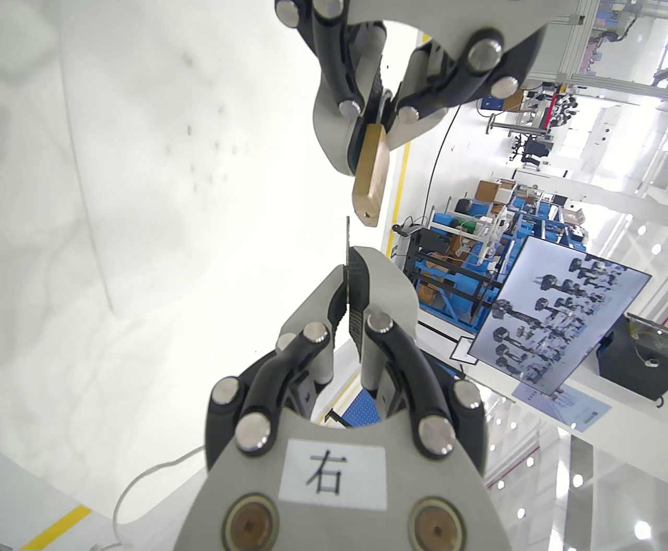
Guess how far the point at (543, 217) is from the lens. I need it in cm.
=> roughly 445.2 centimetres
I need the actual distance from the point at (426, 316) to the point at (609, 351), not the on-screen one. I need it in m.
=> roughly 1.636 metres
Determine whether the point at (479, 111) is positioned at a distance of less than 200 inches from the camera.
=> yes
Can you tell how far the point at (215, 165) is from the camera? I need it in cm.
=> roughly 21.8 centimetres
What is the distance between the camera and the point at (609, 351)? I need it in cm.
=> roughly 200.0 centimetres
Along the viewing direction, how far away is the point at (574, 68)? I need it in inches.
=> roughly 76.7 inches
